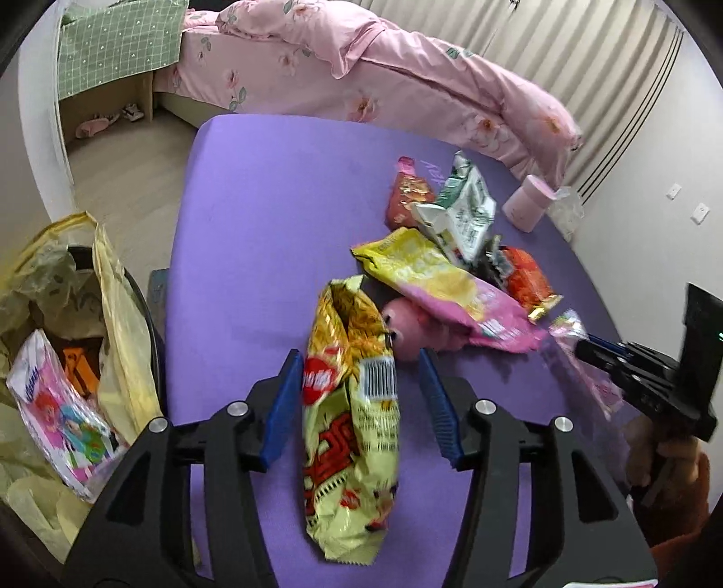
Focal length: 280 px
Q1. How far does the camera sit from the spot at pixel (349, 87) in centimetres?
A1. Approximately 58.2 cm

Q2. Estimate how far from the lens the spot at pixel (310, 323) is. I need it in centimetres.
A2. Approximately 16.1 cm

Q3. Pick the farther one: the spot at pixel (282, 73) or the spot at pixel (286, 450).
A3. The spot at pixel (282, 73)

